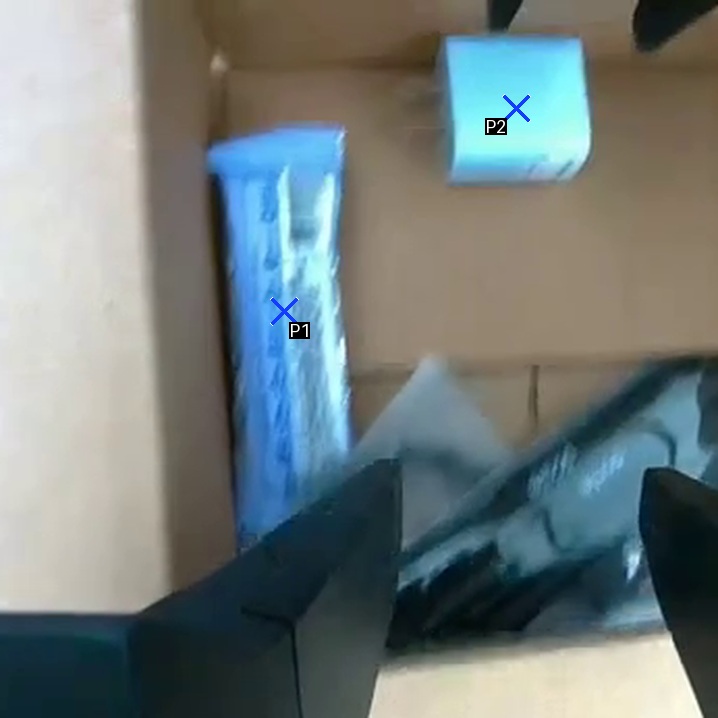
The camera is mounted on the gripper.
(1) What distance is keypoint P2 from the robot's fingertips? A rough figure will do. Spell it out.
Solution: fourteen centimetres
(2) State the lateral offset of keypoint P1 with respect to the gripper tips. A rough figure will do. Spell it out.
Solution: six centimetres left
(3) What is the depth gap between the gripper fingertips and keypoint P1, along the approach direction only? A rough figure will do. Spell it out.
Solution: ten centimetres
